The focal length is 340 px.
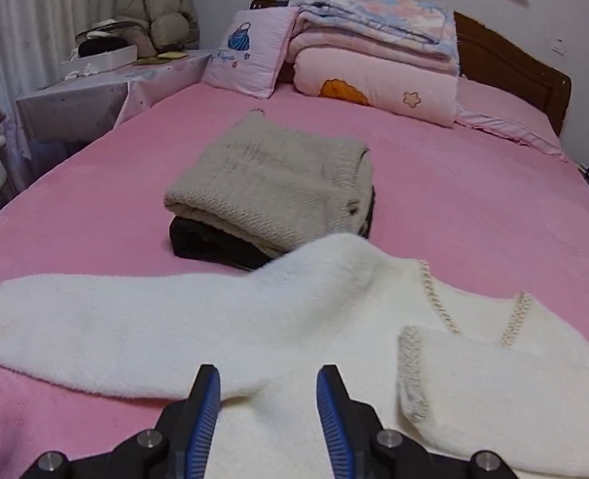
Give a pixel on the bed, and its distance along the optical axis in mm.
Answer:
(459,192), 716 mm

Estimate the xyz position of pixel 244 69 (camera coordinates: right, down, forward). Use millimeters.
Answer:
(-174, -640, 1148)

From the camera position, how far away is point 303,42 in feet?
3.660

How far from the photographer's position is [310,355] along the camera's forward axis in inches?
12.32

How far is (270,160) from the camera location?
49.6 centimetres

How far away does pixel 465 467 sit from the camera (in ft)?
0.205

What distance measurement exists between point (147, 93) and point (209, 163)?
2.549 ft

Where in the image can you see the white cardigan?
(322, 436)

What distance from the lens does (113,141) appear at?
0.808 meters

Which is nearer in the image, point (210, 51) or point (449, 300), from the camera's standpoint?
point (449, 300)

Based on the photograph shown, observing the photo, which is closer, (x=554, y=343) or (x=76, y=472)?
(x=76, y=472)

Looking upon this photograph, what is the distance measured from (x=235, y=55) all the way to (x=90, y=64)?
63.8 cm

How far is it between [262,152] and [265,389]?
35.0cm

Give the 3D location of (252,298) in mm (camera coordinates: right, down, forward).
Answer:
(-46, 64, 364)

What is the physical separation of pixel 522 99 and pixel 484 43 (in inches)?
13.22

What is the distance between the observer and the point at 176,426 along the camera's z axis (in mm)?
76

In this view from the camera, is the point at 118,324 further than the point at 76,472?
Yes

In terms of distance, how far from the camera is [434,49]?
0.988m

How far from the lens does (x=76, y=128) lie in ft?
3.345
